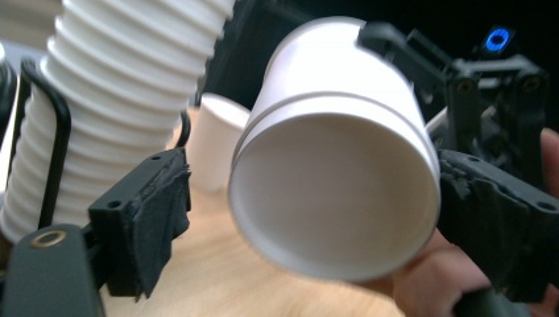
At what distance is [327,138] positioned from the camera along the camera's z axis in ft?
0.25

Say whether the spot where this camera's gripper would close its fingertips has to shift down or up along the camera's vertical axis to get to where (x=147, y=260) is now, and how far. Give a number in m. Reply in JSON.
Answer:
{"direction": "down", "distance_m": 0.024}

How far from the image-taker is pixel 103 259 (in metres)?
0.07

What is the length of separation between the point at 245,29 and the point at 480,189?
5.388 ft

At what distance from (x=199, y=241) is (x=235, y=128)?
0.13m

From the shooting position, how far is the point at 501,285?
6.8 cm

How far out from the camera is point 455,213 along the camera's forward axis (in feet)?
0.27

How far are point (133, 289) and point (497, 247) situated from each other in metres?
0.09

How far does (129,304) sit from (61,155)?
119mm

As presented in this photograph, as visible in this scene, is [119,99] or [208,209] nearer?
[119,99]

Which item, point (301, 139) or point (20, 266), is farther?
point (301, 139)

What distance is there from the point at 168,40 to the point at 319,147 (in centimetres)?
12.1

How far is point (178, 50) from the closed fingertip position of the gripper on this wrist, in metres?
0.10

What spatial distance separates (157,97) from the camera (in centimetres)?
17.0

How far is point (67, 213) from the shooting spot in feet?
0.60

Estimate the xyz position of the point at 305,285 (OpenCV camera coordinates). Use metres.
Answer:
(0.029, 0.145, 0.324)

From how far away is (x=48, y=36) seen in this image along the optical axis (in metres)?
1.28

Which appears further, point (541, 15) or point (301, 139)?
point (541, 15)

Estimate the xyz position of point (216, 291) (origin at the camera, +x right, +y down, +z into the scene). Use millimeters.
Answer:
(-56, 120, 257)

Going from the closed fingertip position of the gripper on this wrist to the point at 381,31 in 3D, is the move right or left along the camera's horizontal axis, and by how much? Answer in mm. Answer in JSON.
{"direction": "right", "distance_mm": 35}

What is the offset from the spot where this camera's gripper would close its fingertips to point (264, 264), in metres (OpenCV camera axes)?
(-0.027, 0.118, 0.210)

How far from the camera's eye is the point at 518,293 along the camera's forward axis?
66 mm

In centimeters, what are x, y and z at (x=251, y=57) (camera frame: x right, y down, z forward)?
(-15.2, -54.5, 154.7)

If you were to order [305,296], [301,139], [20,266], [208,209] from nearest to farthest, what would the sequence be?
[20,266], [301,139], [305,296], [208,209]

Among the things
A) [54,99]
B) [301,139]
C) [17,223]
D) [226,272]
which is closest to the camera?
[301,139]

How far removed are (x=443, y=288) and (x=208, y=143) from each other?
0.951ft

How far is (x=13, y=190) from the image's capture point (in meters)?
0.18
